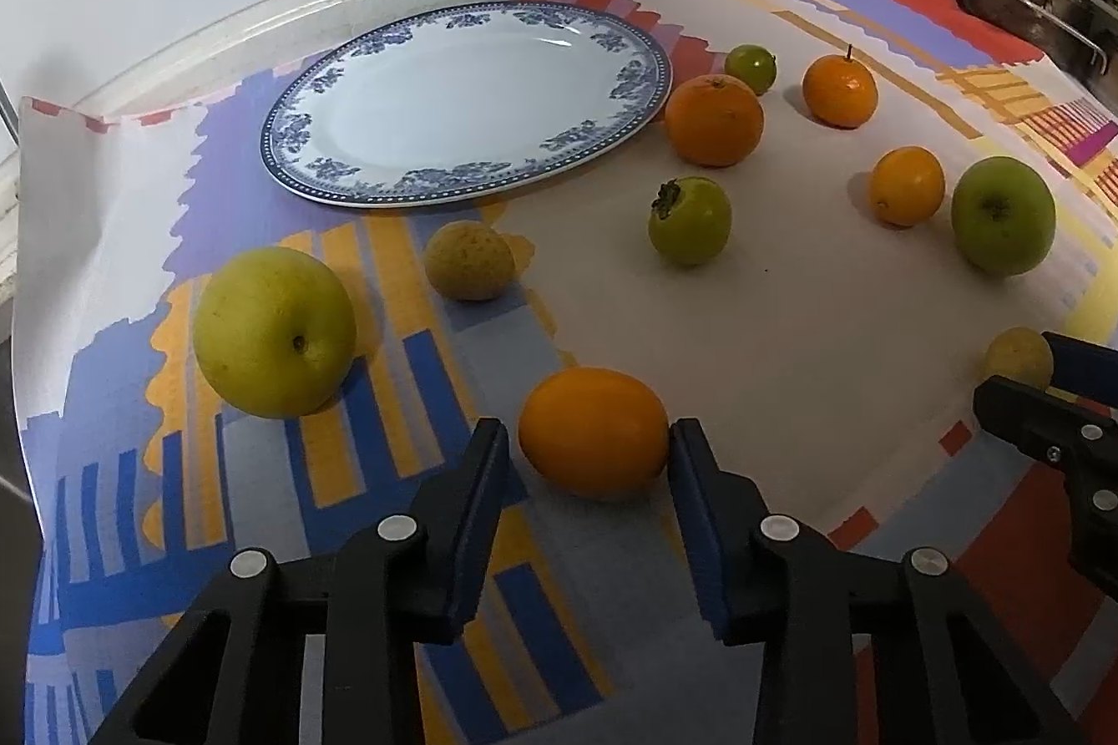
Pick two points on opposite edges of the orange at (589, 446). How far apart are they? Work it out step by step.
True size ~ 2.9 cm
Endpoints: (574, 494), (615, 371)
Apparent size = sqrt((615 - 574)**2 + (494 - 371)**2) = 130 px
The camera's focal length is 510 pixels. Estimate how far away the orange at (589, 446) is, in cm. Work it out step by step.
Depth = focal length * true size / apparent size = 510 * 2.9 / 130 = 11.4 cm
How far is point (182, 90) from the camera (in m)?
0.247
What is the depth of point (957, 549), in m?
0.102
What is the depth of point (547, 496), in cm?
12.1
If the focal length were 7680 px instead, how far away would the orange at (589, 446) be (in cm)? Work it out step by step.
Depth = focal length * true size / apparent size = 7680 * 2.9 / 130 = 171.3 cm
